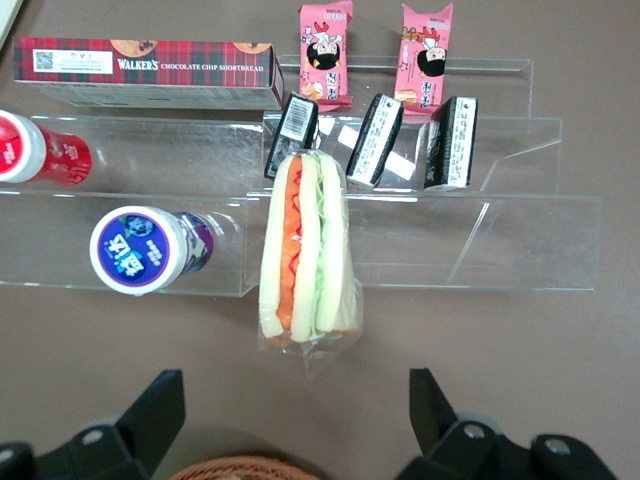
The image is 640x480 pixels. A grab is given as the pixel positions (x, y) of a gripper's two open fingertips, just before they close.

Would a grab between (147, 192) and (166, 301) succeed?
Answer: Yes

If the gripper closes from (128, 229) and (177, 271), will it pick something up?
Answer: No

